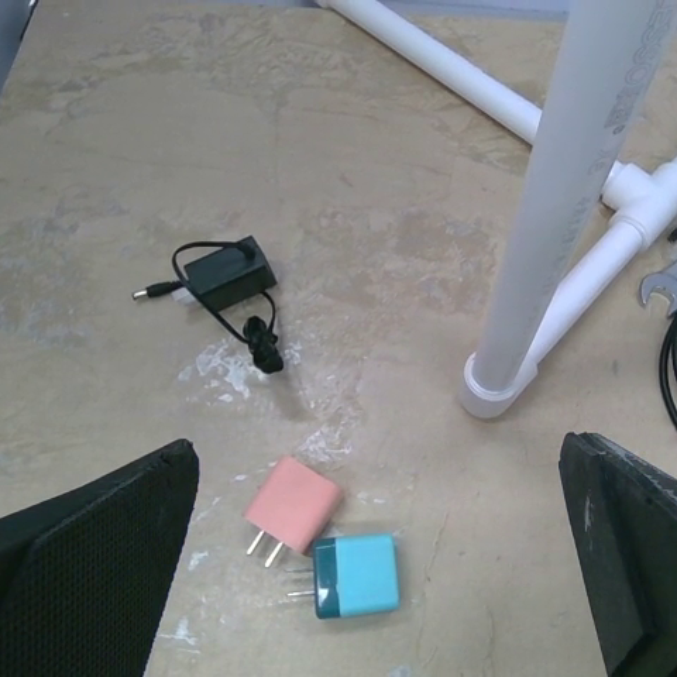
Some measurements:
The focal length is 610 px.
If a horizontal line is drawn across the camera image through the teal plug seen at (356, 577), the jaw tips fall above it.
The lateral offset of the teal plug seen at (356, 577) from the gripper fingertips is 0.027 m left.
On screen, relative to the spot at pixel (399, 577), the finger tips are higher.
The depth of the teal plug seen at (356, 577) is 0.323 m.
